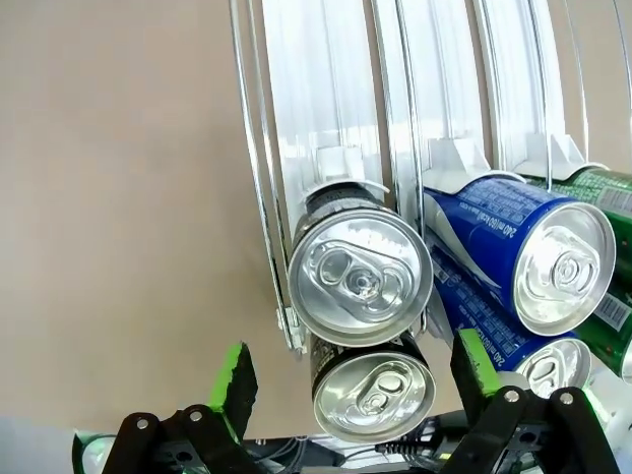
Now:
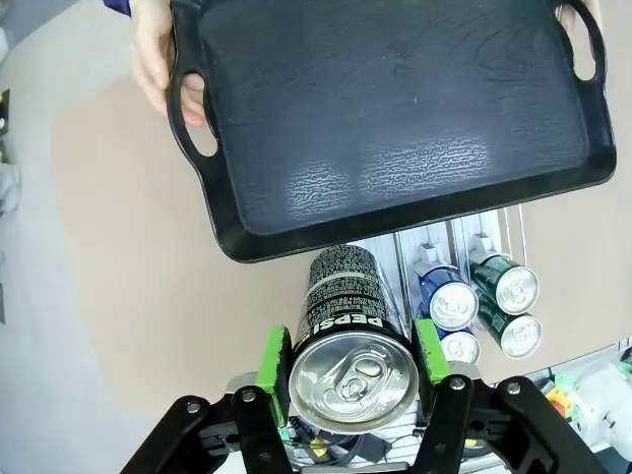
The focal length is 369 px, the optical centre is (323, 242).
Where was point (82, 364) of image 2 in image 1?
out of view
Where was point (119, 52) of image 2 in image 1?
out of view
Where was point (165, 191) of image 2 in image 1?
out of view
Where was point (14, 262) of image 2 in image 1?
out of view
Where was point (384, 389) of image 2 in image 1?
moved
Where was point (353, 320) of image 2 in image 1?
moved
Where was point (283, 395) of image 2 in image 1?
on the gripper
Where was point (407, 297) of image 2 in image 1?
hidden
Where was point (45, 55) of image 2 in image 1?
out of view
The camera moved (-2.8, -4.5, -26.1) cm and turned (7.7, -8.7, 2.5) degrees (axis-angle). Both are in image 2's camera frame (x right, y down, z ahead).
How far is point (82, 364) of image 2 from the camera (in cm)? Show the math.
In image 1: out of view, so can't triangulate
Depth ≈ 158.3 cm
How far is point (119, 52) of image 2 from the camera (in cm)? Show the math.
In image 1: out of view, so can't triangulate
Depth ≈ 133.4 cm
